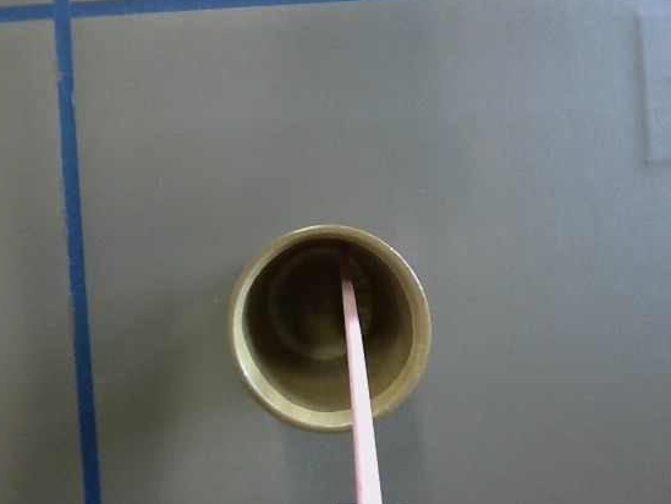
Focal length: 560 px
distance camera to the spot at [78, 494]: 13.7in
the spot at [619, 372] / the spot at [313, 206] distance: 8.8in
the spot at [300, 477] distance from viewpoint: 14.0in
the spot at [78, 494] / the spot at [633, 477] distance: 13.7in
the spot at [313, 206] depth value: 14.1in
